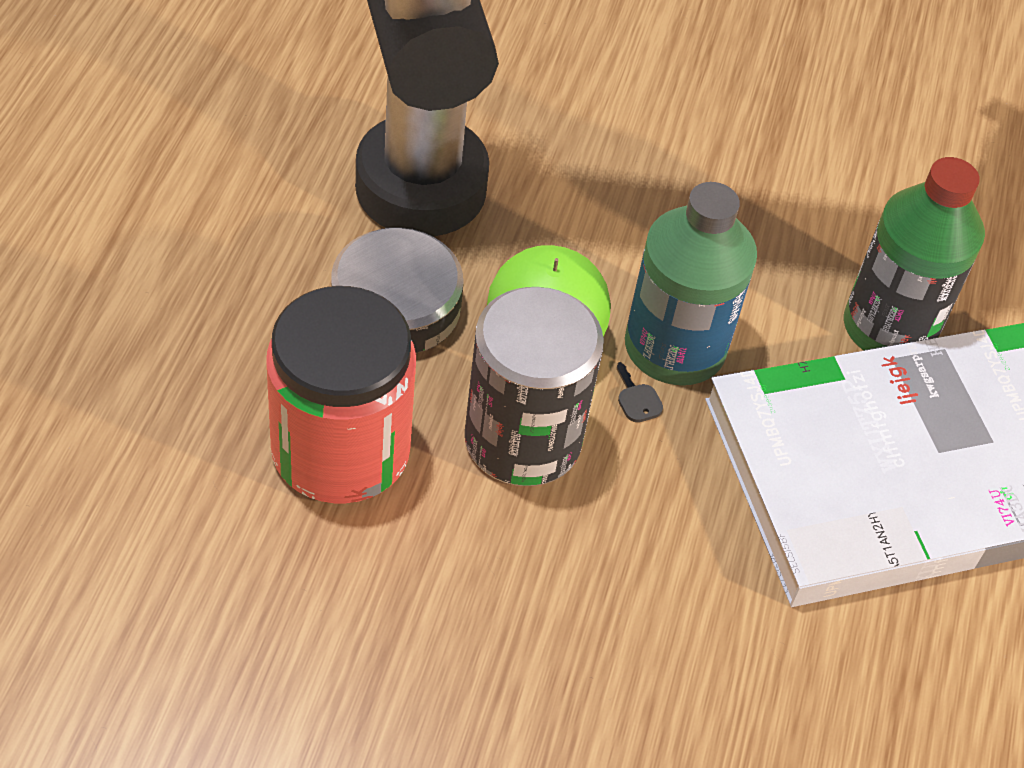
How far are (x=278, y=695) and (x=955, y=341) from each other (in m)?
0.494

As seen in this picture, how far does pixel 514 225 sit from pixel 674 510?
0.808 ft

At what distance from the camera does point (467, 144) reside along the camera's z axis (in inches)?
45.43

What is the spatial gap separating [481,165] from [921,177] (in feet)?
1.074

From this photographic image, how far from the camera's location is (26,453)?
1018 millimetres

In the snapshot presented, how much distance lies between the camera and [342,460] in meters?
0.972

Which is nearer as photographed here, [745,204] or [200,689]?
[200,689]

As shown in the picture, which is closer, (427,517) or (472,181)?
(427,517)

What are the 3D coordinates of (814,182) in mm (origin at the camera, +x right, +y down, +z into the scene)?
(217, -145, 1210)

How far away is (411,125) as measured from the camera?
3.562ft

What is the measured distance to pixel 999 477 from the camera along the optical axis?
1041 millimetres

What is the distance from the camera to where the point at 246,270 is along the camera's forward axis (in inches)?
43.96

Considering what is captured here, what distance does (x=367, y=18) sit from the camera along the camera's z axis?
1271mm

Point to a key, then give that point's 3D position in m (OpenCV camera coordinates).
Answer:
(638, 398), at (0.081, 0.009, 1.078)

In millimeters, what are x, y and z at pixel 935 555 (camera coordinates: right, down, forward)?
(252, 102, 1003)

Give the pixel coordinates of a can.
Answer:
(531,385)

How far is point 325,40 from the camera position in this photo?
49.33 inches

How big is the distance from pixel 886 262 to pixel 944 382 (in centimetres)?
8.9

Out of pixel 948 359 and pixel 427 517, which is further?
pixel 948 359
